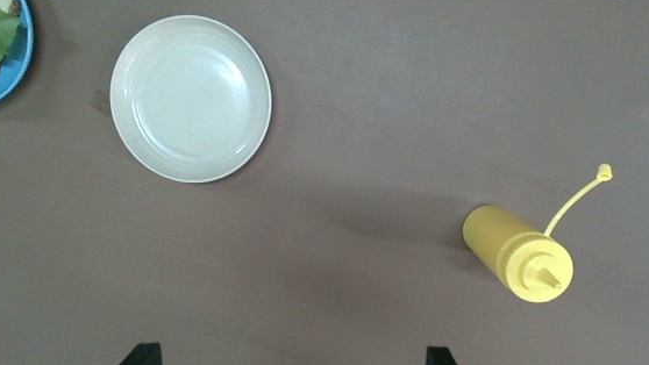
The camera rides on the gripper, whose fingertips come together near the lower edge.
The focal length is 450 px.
Figure out whether the yellow squeeze bottle lies left or right of the hand. Answer: right
